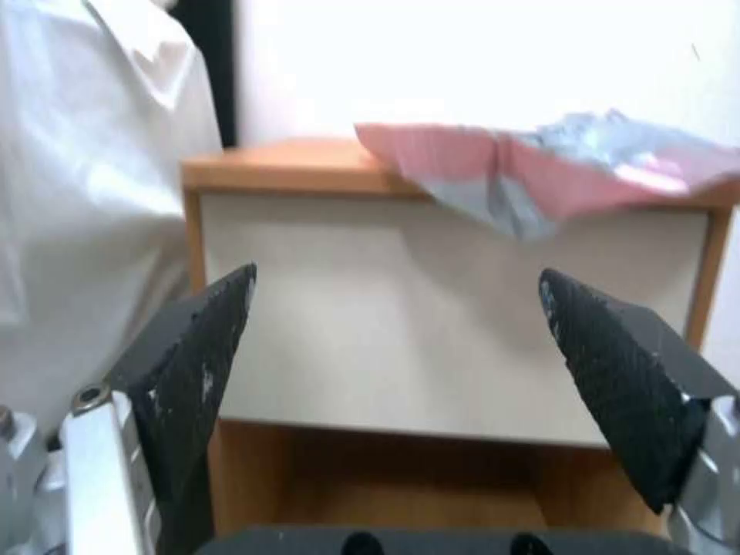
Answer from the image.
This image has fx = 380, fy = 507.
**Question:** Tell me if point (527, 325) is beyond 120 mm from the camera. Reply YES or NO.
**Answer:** YES

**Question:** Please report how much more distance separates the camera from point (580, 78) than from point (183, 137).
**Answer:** 153 mm

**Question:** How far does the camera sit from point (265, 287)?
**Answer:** 286 mm

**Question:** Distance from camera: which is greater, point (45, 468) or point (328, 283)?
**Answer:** point (328, 283)

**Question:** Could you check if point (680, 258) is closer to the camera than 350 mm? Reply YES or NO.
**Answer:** YES

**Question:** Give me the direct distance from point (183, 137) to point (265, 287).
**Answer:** 182 mm

